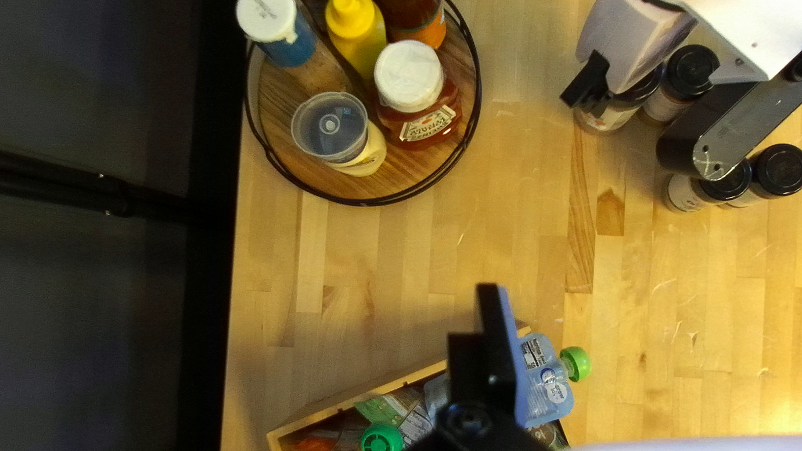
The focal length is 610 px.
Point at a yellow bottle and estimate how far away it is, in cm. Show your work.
Location: (355, 21)
Opposite edges: (338, 49), (380, 12)
Size in the image = √((380 - 338)² + (49 - 12)²) = 56 px
True size ≈ 4.7 cm
Depth = focal length · true size / size in the image = 610 · 4.7 / 56 = 51.2 cm
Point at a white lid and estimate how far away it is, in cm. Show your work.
Location: (409, 77)
Opposite edges: (398, 42), (419, 110)
Size in the image = √((419 - 398)² + (110 - 42)²) = 71 px
True size ≈ 5.3 cm
Depth = focal length · true size / size in the image = 610 · 5.3 / 71 = 45.5 cm
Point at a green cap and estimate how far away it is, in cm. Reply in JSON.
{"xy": [382, 439], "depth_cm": 48.2}
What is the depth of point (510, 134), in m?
0.640
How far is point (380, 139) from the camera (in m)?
0.564
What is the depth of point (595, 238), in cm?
62.9
